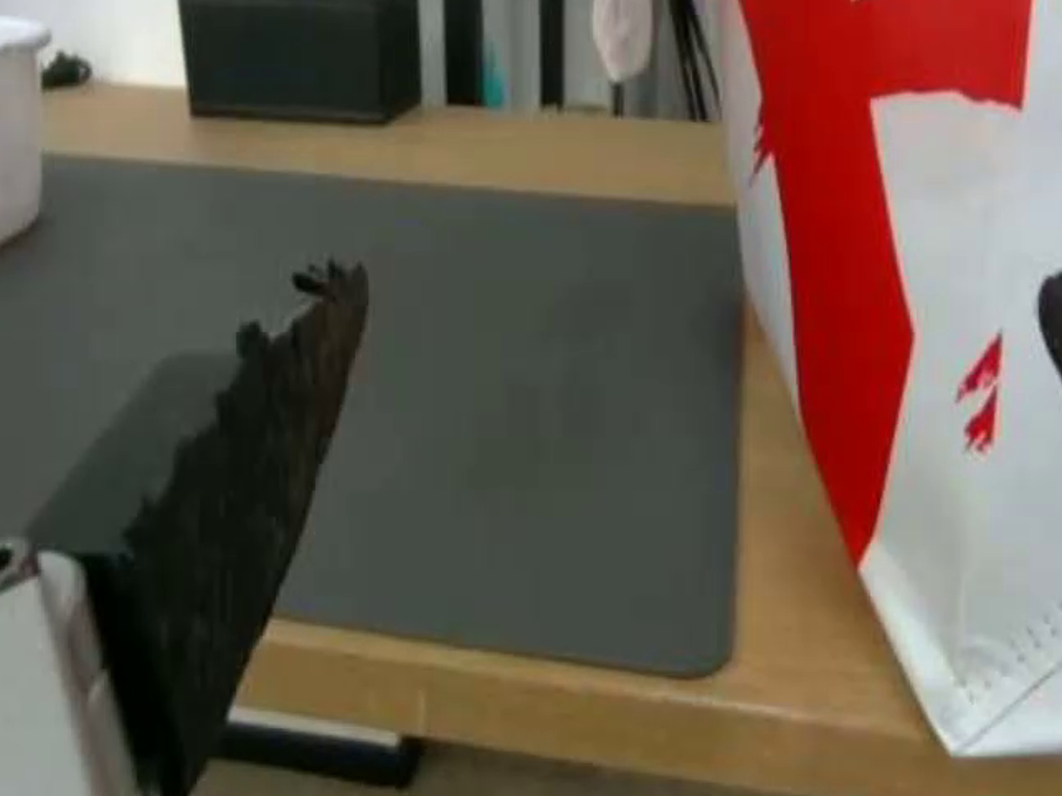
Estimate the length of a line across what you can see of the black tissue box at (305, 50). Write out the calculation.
Physical size ≈ 23.1 cm
Edges: (183, 45), (421, 56)
Apparent size = √((421 - 183)² + (56 - 45)²) = 238 px
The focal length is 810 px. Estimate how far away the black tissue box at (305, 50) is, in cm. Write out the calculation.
Distance from the camera = focal length × physical size / apparent size = 810 × 23.1 / 238 = 78.6 cm
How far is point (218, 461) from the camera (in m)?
0.09
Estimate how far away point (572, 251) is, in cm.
54.2
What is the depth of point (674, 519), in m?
0.32
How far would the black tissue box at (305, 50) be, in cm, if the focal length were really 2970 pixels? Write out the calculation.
Distance from the camera = focal length × physical size / apparent size = 2970 × 23.1 / 238 = 288.3 cm
